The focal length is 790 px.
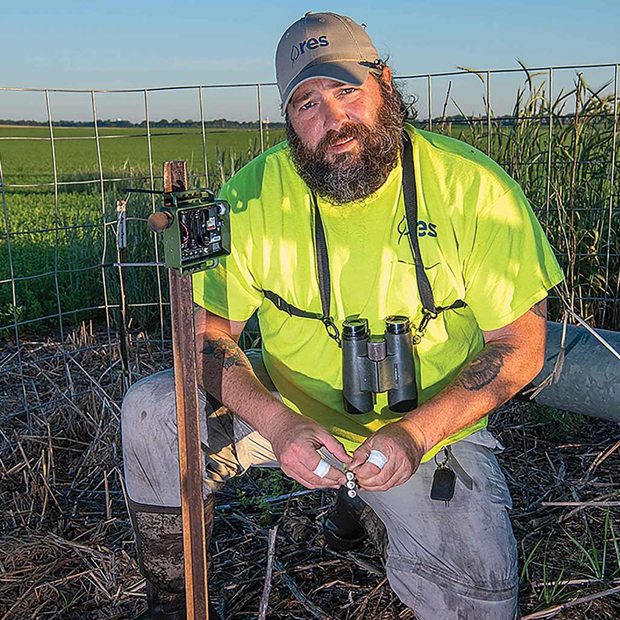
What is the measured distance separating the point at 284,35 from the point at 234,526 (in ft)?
5.76

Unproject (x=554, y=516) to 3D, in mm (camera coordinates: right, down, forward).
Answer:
(890, 753, 2873)

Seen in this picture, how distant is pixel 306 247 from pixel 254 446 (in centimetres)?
64

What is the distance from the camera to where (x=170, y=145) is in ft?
152

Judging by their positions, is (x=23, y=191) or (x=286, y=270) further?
(x=23, y=191)

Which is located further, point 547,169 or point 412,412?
point 547,169

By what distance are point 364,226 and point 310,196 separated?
21cm

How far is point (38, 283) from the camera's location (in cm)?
659

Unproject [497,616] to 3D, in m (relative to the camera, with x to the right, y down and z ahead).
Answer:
(0.51, 0.83, 2.14)

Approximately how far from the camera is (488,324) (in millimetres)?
2271

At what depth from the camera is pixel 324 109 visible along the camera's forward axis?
7.86 feet

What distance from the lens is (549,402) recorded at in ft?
10.7

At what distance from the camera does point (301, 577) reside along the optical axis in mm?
2633

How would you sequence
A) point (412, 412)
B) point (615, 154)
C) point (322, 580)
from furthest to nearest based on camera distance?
point (615, 154) → point (322, 580) → point (412, 412)

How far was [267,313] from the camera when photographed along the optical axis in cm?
248

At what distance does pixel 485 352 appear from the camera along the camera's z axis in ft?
7.35

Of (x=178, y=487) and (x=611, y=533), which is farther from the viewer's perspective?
(x=611, y=533)

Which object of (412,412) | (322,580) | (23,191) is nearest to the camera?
(412,412)

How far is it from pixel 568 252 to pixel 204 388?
2440 mm

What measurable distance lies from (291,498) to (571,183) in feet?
7.33

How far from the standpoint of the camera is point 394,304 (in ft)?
7.56

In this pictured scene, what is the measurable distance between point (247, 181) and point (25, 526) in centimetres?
158

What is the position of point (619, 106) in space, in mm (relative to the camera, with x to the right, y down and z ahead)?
(1693, -1110, 4312)
